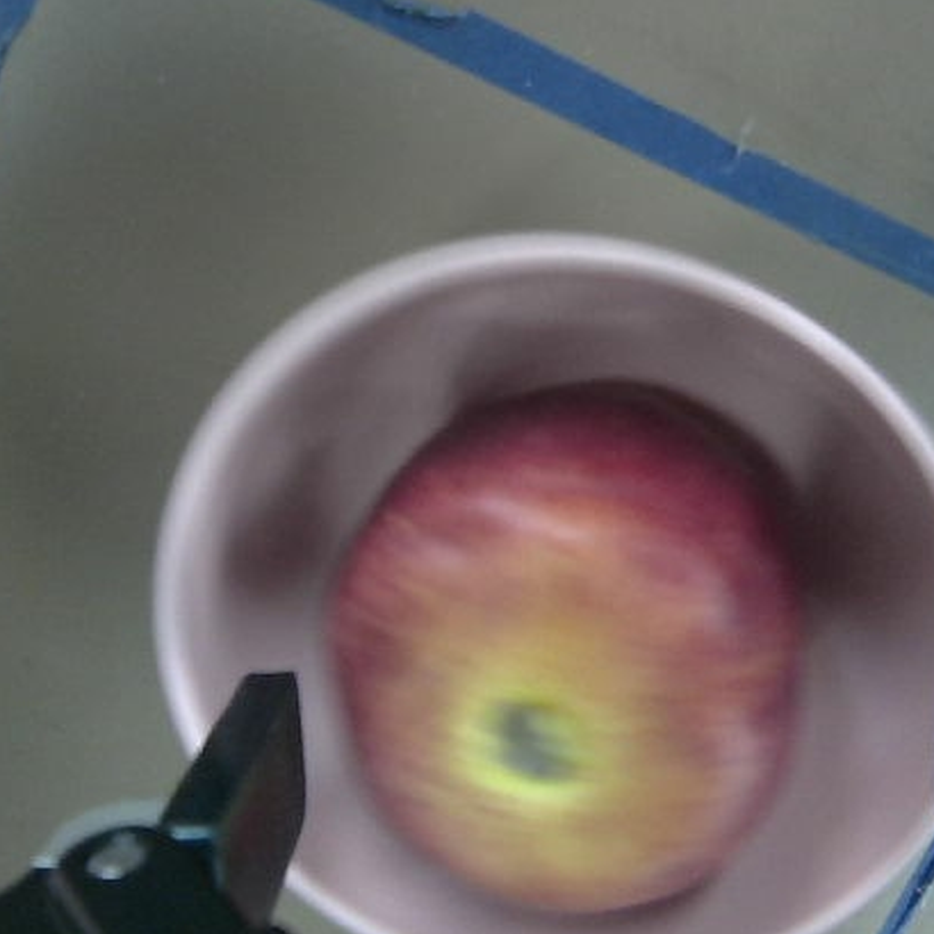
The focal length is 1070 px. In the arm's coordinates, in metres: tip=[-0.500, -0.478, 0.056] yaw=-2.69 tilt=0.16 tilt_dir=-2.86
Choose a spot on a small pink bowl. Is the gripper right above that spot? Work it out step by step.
Small pink bowl: at (447, 326)
Spot straight below the gripper: (610, 688)
Gap right in the picture ≈ -0.021 m
Gap up in the picture ≈ 0.051 m
Picture right, in the arm's axes = (cos(yaw), sin(yaw)) = (cos(-2.69), sin(-2.69)) = (-0.900, -0.436)
Picture up, in the arm's axes = (-sin(yaw), cos(yaw)) = (0.436, -0.900)
Move = gap right × picture right + gap up × picture up = -0.021 × (-0.900, -0.436) + 0.051 × (0.436, -0.900) = (0.041, -0.037) m
Target = tip + move = (-0.500, -0.478) + (0.041, -0.037) = (-0.459, -0.515) m
Length of the move = √(0.041² + (-0.037)²) = 0.055 m
Lined up (within 0.02 m)? 0.055 ≥ 0.02, so no
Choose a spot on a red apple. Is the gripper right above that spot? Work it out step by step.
Red apple: at (563, 609)
Spot straight below the gripper: (610, 688)
Gap right in the picture ≈ -0.007 m
Gap up in the picture ≈ 0.013 m
Picture right, in the arm's axes = (cos(yaw), sin(yaw)) = (cos(-2.69), sin(-2.69)) = (-0.900, -0.436)
Picture up, in the arm's axes = (-sin(yaw), cos(yaw)) = (0.436, -0.900)
Move = gap right × picture right + gap up × picture up = -0.007 × (-0.900, -0.436) + 0.013 × (0.436, -0.900) = (0.012, -0.009) m
Target = tip + move = (-0.500, -0.478) + (0.012, -0.009) = (-0.488, -0.487) m
Length of the move = √(0.012² + (-0.009)²) = 0.015 m
Lined up (within 0.02 m)? 0.015 < 0.02, so yes
